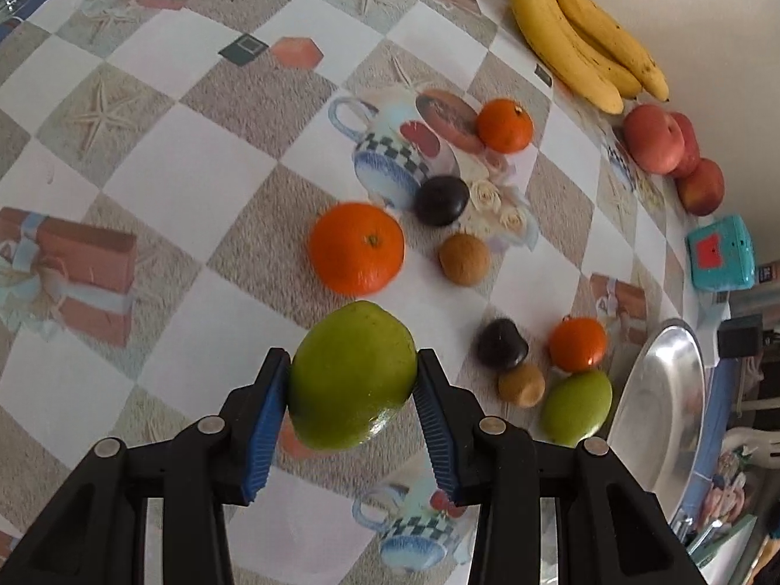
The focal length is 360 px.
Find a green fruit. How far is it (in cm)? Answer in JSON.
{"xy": [350, 380], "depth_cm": 9.4}
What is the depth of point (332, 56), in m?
0.187
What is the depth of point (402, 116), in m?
0.192
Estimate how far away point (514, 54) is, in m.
0.237
